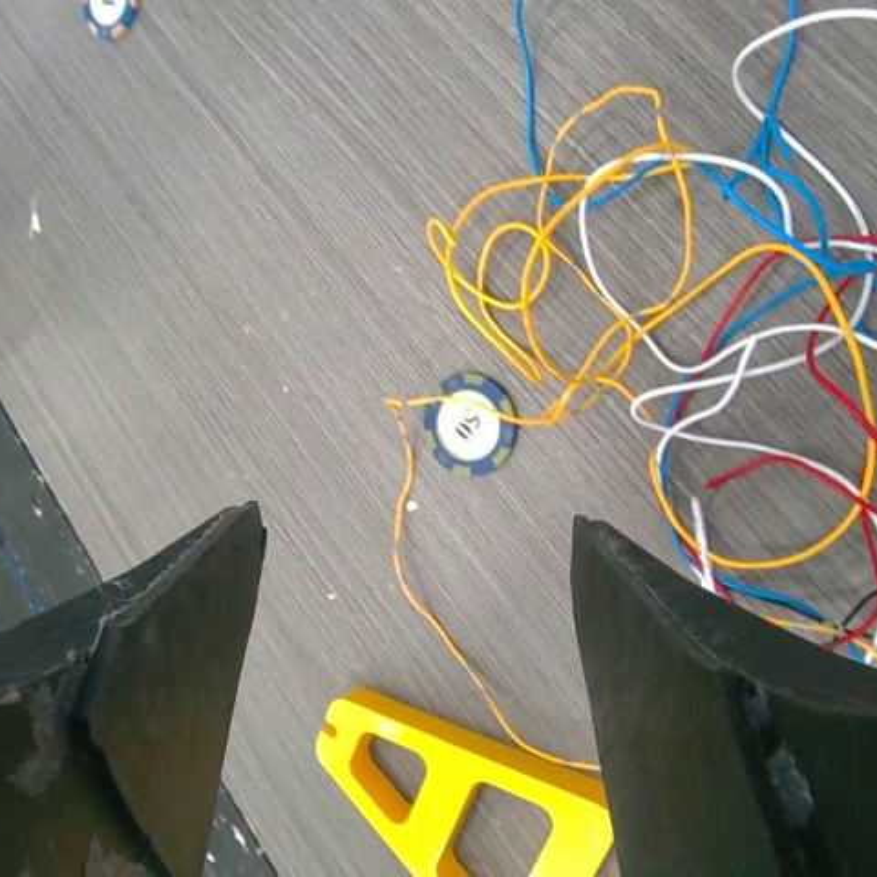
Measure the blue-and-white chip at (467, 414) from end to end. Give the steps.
True size ≈ 4.0 cm
Edge pixels: (457, 373), (483, 474)
Size in pixels = √((483 − 457)² + (474 − 373)²) = 104 px
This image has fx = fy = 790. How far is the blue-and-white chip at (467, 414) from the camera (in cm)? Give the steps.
Depth = focal length × true size / size in pixels = 790 × 4.0 / 104 = 30.4 cm
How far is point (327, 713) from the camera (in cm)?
34.3
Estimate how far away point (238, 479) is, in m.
0.376
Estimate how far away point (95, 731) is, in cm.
7.7
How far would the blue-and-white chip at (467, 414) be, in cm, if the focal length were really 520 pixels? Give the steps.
Depth = focal length × true size / size in pixels = 520 × 4.0 / 104 = 20.0 cm
